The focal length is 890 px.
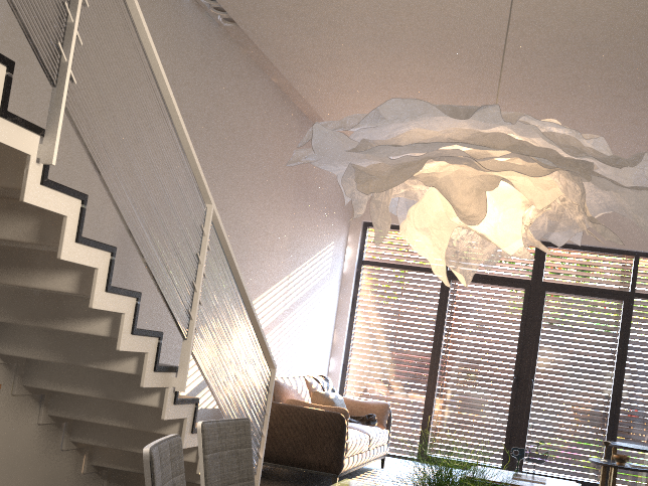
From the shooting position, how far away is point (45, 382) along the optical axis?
4851mm

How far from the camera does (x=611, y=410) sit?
10.3 metres

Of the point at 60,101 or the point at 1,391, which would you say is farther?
the point at 1,391

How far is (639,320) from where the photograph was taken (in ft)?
34.4

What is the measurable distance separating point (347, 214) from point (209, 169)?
437 centimetres

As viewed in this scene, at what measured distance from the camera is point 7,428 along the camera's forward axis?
4837mm

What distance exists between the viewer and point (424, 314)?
11.2 metres

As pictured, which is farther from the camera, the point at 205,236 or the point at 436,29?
the point at 436,29

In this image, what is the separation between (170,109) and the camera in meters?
4.24

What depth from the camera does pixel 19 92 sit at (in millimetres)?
4691

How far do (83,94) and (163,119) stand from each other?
2.22 ft

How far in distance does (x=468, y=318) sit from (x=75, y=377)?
6.96 metres

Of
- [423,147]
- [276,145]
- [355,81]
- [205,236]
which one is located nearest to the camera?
[423,147]

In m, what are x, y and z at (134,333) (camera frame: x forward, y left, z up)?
(4.17, 0.88, -0.42)

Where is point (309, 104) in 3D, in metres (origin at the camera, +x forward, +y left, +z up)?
(8.31, 0.13, 1.27)

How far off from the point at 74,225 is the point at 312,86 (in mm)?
4382

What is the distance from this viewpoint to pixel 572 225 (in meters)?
2.82

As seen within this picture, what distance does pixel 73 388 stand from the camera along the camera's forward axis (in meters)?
4.80

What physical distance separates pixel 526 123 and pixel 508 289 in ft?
29.1

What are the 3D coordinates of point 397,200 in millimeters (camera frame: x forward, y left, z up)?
(3086, -256, 145)

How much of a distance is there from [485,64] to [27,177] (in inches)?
160

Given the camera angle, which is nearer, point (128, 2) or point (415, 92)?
point (128, 2)

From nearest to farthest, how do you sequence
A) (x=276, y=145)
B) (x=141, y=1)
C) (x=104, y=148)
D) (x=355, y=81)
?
1. (x=104, y=148)
2. (x=141, y=1)
3. (x=355, y=81)
4. (x=276, y=145)
